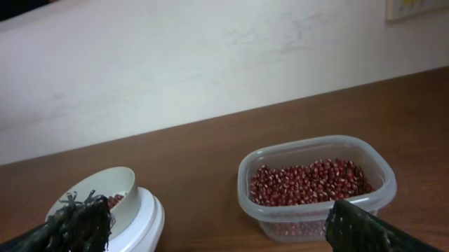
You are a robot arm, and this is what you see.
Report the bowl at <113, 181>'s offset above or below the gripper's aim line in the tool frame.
0.162 meters down.
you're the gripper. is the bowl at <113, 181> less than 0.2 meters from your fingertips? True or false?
False.
